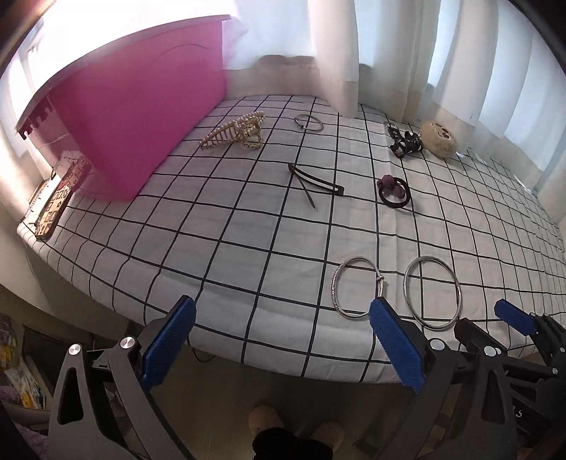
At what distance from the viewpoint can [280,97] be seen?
363 millimetres

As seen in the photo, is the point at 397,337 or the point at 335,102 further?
the point at 335,102

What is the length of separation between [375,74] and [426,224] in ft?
0.984

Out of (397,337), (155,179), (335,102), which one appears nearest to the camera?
(397,337)

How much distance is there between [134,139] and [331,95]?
0.310 metres

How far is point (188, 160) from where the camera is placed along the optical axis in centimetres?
25.8

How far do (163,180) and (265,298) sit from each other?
7.75 inches

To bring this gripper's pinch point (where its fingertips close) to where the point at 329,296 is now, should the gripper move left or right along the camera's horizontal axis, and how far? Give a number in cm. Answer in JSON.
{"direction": "right", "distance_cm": 3.6}

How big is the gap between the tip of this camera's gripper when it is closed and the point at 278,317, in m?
0.035

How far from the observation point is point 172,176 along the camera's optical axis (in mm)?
241

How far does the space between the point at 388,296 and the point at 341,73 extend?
1.017ft

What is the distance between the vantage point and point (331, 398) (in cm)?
65.7

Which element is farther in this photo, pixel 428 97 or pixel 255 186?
pixel 428 97

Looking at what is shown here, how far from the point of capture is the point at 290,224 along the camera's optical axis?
200 mm

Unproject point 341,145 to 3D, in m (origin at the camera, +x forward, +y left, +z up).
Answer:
(0.268, -0.077, 0.123)

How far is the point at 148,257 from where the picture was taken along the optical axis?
181 mm

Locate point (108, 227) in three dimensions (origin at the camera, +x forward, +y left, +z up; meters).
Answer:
(0.201, 0.212, 0.011)

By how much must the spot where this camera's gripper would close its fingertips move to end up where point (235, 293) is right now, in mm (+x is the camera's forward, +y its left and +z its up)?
(34, 38, -10)

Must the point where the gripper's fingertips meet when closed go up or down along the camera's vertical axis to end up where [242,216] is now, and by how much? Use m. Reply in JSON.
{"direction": "up", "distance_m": 0.055}

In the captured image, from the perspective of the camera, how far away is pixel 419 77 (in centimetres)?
24.5

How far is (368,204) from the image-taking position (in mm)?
212

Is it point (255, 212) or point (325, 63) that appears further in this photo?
point (325, 63)

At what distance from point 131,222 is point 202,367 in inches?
30.14

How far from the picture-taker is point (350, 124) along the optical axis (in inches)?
11.95

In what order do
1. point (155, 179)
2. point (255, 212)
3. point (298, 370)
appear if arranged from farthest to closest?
1. point (155, 179)
2. point (255, 212)
3. point (298, 370)

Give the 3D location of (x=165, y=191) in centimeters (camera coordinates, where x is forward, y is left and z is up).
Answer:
(22.7, 13.9, 5.3)

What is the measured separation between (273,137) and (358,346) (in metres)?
0.267
